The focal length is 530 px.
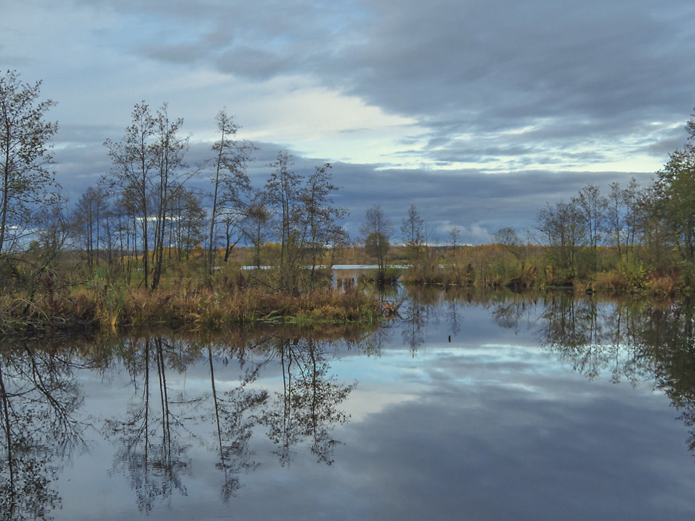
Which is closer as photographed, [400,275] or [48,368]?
[48,368]

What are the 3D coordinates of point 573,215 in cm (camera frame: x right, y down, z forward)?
(1474, -291, 3458)

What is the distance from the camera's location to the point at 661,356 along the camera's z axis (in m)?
9.84

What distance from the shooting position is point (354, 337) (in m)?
12.4

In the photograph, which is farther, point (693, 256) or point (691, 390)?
point (693, 256)

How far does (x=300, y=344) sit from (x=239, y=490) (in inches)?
276

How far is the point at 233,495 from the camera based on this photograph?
13.5 ft

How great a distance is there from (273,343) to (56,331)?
5283 mm

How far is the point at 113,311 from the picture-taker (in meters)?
13.2

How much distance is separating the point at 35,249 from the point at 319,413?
1125 cm

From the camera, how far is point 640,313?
17281 millimetres

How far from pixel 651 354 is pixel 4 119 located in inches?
643

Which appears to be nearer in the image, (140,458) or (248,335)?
(140,458)

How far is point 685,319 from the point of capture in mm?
15313

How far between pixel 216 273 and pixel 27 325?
8875 mm

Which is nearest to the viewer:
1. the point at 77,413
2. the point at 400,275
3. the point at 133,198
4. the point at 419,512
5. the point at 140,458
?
the point at 419,512

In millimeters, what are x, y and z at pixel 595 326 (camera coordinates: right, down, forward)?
(6728, 1803, 14397)

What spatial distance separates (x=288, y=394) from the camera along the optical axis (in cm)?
721

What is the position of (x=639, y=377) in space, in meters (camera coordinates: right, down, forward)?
(4.55, 1.82, 8.26)

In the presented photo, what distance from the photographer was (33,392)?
7.42 metres

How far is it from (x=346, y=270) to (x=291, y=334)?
4525 centimetres

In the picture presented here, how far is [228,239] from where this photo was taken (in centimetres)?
2659

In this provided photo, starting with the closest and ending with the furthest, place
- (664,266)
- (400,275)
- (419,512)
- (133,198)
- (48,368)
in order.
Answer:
(419,512) < (48,368) < (133,198) < (664,266) < (400,275)
